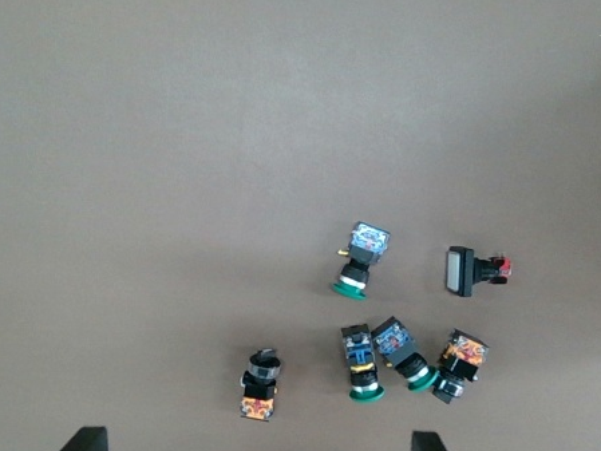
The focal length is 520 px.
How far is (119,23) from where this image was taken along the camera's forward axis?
0.545 metres

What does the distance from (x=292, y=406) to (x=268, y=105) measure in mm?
335

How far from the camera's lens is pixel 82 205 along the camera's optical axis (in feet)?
1.851

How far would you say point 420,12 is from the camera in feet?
1.766

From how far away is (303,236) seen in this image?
1.845 feet

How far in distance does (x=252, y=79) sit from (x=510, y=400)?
1.492 ft

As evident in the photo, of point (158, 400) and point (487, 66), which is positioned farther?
point (158, 400)

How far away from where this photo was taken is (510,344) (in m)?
0.569

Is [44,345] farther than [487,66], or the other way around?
[44,345]

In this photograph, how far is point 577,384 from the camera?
572mm

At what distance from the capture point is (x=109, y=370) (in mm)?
582

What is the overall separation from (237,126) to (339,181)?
0.122 meters

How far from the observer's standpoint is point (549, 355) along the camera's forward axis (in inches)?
22.41

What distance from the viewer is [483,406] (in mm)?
576

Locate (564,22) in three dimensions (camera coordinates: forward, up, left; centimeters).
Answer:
(53.7, 20.7, -26.9)

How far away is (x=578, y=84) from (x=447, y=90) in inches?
5.34

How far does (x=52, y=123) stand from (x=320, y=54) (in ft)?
0.963

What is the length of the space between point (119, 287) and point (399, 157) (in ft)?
1.105

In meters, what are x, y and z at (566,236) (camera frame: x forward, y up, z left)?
(0.556, -0.012, -0.287)

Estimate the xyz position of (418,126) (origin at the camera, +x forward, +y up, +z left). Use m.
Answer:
(0.549, 0.103, -0.123)
